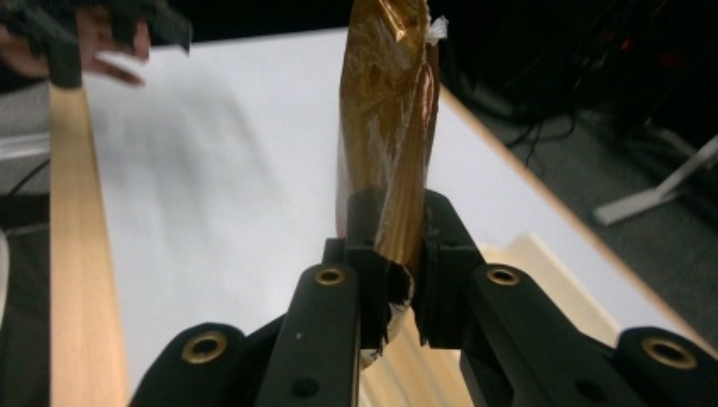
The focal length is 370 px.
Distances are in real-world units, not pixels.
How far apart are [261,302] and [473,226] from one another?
255 mm

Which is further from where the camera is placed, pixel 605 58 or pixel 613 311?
pixel 605 58

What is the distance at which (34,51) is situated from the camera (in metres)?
0.250

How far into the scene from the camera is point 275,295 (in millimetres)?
351

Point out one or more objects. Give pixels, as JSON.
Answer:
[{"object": "foil", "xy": [388, 128]}]

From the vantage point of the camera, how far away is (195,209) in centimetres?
40.2

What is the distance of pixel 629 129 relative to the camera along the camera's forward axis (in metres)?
1.567

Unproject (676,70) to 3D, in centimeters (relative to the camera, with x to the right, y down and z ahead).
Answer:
(137.1, -57.5, 156.9)

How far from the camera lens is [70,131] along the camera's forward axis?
1.547 feet

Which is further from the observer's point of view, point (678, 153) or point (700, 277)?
point (678, 153)

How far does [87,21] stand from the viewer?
1.063 feet

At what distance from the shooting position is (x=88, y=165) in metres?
0.440

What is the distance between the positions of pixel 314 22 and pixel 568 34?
1.012 meters

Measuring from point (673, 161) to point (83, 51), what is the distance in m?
2.114

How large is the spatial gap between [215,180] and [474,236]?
31.1 centimetres

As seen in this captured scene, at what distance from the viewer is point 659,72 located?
1617 millimetres

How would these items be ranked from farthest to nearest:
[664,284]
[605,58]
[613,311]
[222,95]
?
[605,58], [664,284], [222,95], [613,311]

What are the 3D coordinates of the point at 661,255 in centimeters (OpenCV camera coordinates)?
(109.9, 18.4, 131.8)
